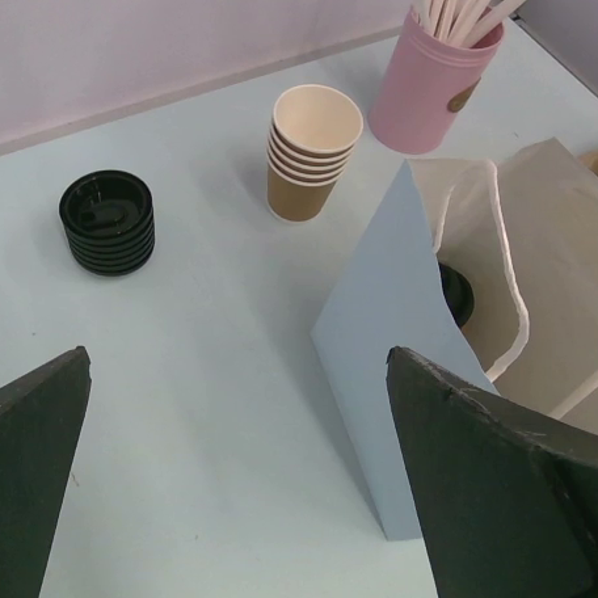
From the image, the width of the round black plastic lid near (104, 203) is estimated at 88 mm.
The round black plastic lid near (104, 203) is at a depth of 521 mm.
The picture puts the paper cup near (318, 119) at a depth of 533 mm.
